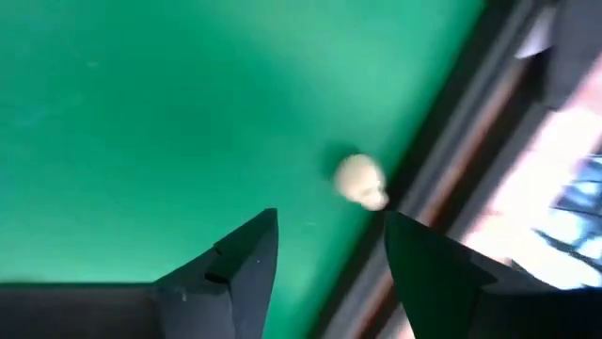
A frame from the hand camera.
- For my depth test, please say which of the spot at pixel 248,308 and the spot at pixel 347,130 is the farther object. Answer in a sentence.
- For the spot at pixel 248,308 versus the spot at pixel 347,130, the deeper object is the spot at pixel 347,130.
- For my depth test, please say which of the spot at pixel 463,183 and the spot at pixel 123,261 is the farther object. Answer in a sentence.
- For the spot at pixel 463,183 versus the spot at pixel 123,261, the deeper object is the spot at pixel 463,183.
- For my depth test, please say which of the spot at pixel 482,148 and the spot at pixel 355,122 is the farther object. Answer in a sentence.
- For the spot at pixel 482,148 versus the spot at pixel 355,122, the deeper object is the spot at pixel 482,148.
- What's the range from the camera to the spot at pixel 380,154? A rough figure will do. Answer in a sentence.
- The range from the camera to the spot at pixel 380,154 is 17 cm.
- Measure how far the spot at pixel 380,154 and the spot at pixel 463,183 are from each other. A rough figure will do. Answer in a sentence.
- A string stretched from the spot at pixel 380,154 to the spot at pixel 463,183 would measure 7 cm.
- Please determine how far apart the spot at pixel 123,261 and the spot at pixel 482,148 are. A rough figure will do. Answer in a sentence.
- The spot at pixel 482,148 lies at a distance from the spot at pixel 123,261 of about 21 cm.
